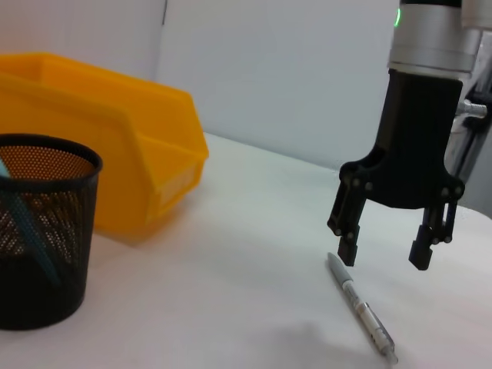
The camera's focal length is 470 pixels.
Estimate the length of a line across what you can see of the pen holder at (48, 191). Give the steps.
Actual size ≈ 12.5 cm
Opposite edges: (51, 137), (51, 324)
Size in the image = 324 − 137 = 187 px
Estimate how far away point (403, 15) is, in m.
0.294
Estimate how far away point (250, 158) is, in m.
0.732
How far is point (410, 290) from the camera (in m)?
0.453
